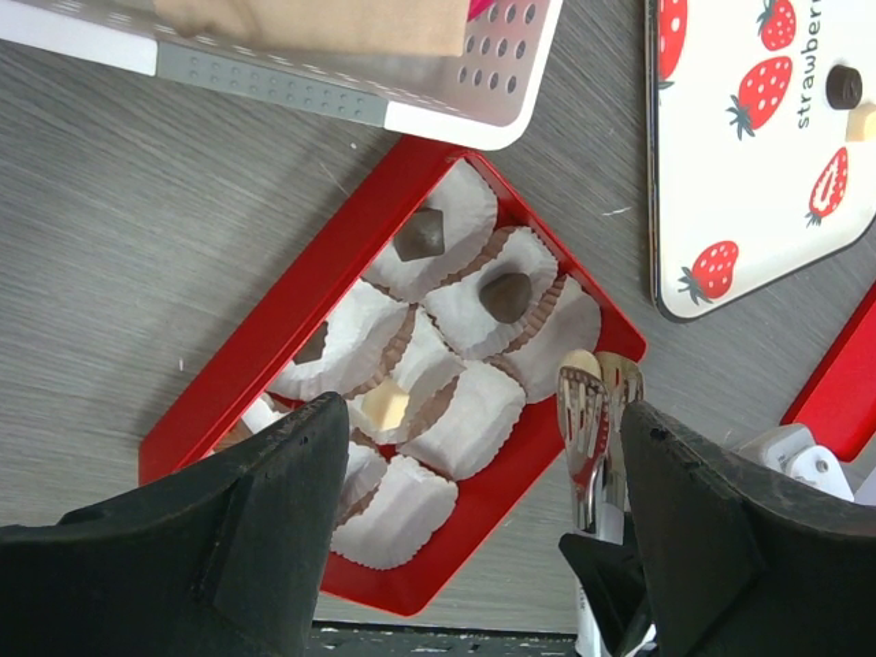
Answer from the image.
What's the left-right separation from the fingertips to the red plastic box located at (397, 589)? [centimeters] 6.3 left
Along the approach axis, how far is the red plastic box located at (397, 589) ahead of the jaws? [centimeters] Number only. 4.4
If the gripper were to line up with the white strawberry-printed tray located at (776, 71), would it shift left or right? right
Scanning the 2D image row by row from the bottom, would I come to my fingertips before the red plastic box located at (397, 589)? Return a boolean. False
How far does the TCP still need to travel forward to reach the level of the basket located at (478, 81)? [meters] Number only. 0.193
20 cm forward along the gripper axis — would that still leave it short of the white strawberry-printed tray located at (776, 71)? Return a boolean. True
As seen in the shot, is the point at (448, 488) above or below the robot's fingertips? Below
